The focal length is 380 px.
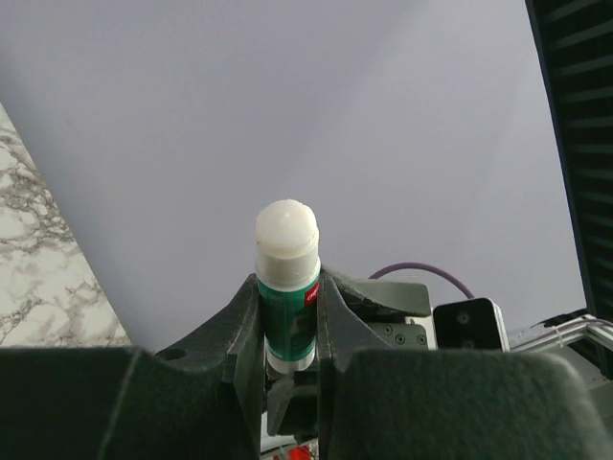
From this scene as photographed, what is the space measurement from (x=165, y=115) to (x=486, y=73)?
60.5cm

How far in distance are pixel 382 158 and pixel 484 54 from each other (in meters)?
0.261

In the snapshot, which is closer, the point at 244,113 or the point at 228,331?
the point at 228,331

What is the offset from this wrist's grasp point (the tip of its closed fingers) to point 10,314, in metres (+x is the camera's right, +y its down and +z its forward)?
(-0.406, 0.092, 0.362)

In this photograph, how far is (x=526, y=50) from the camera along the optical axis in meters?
0.679

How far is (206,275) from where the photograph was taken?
775 millimetres

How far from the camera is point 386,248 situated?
2.556 feet

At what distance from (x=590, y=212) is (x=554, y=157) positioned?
1.906 metres

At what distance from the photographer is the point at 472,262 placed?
78.8 cm

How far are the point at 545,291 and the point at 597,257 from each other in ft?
6.356

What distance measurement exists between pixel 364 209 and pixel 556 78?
204.7 centimetres

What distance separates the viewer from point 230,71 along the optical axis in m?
0.691

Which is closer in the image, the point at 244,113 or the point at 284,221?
the point at 284,221

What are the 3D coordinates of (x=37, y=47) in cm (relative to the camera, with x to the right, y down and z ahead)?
(-49.1, -33.8, 67.1)

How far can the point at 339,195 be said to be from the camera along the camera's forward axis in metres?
0.750

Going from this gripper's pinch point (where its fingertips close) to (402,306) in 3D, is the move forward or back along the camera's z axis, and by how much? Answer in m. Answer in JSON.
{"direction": "forward", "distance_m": 0.076}

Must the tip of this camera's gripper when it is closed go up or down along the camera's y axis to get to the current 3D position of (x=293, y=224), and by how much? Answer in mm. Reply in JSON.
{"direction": "up", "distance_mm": 21}

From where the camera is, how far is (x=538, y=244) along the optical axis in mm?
778

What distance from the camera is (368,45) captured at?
2.249 ft

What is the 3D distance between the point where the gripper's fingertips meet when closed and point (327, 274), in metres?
0.014

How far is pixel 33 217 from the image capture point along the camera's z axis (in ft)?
2.044

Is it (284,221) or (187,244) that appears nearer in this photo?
(284,221)

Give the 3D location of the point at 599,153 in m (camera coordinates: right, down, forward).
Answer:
(1.546, -0.431, 1.982)

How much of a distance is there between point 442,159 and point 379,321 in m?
0.587

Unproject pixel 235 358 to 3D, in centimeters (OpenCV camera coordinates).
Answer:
(-1.4, 2.3, 7.1)
